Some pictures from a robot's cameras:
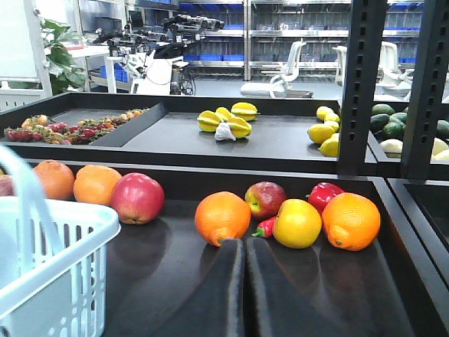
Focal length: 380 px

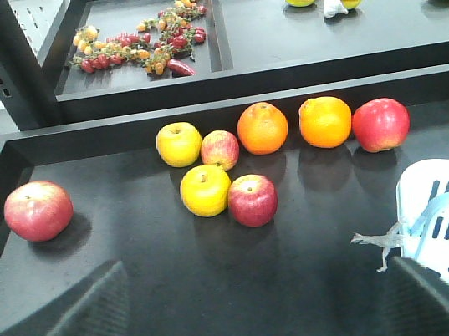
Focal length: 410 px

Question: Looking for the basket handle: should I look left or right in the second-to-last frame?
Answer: left

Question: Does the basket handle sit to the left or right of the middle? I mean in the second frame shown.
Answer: right

